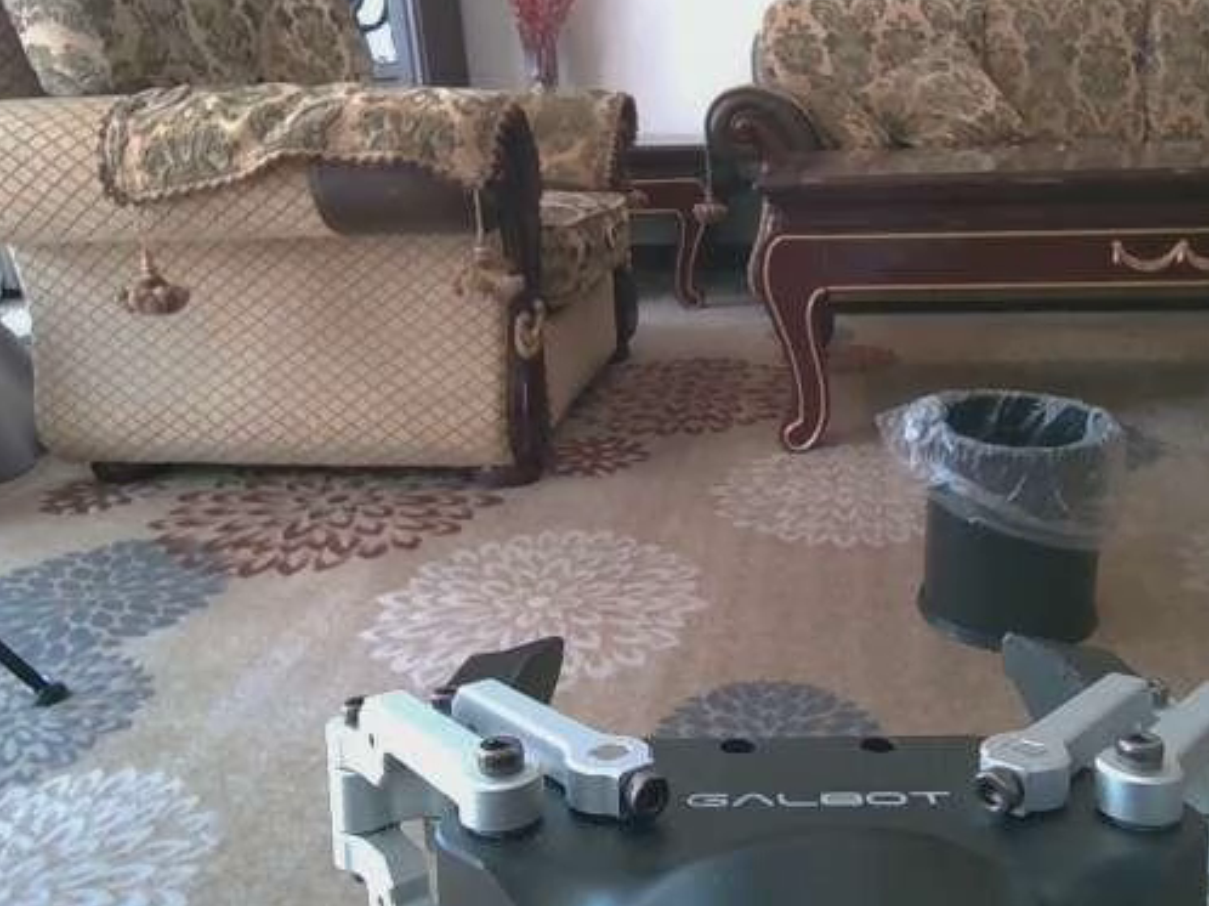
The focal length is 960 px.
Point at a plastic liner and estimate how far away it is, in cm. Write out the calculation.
Pixel: (1028, 465)
Edges: (880, 427), (1115, 486)
Size in pixels = √((1115 − 880)² + (486 − 427)²) = 242 px
Real size ≈ 28.5 cm
Depth = focal length × real size ÷ size in pixels = 960 × 28.5 ÷ 242 = 113.1 cm
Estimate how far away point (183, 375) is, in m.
1.650
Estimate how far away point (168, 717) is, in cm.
108.4
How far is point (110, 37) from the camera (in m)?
1.495
